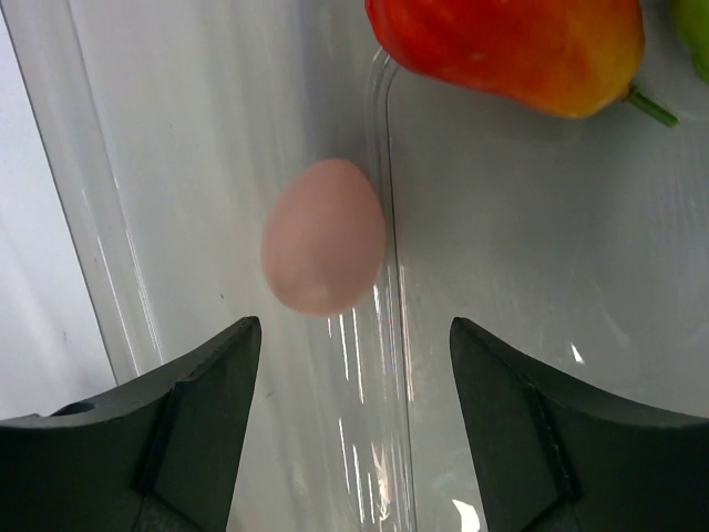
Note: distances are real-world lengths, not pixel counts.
Going straight from point (x=684, y=181) to point (x=474, y=256) covers 0.073m.
The estimated depth of point (x=684, y=181) from the camera is 0.140m.
The difference in camera distance, point (x=21, y=399) minus point (x=285, y=431), is 0.088m.
Measured from the camera, point (x=217, y=188) is 0.203m away.
Of the two, point (x=615, y=112) and point (x=625, y=396), the farther is point (x=625, y=396).
